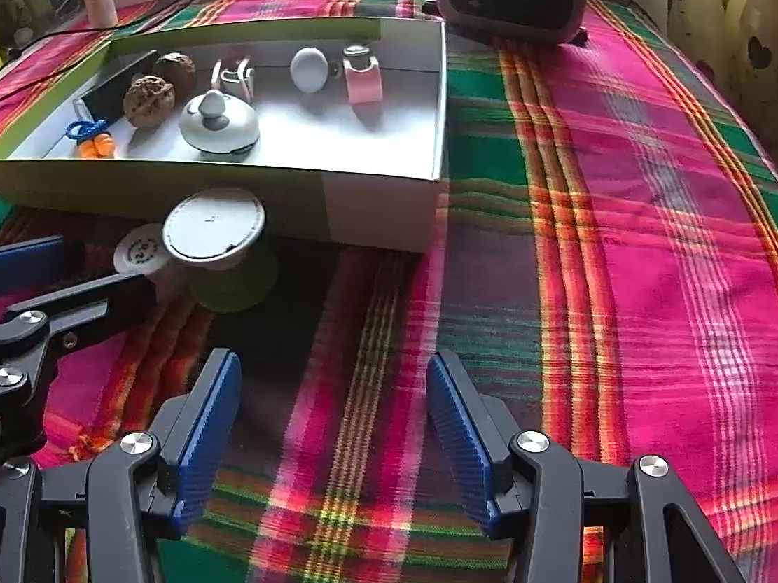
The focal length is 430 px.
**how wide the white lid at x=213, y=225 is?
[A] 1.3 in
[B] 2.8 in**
A

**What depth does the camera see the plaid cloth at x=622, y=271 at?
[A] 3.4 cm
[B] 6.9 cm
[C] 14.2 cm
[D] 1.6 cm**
C

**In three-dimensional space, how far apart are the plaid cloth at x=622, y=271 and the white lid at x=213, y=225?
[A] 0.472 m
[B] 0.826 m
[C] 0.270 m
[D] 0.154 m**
D

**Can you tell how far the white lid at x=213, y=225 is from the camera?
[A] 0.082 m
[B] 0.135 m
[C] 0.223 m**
B

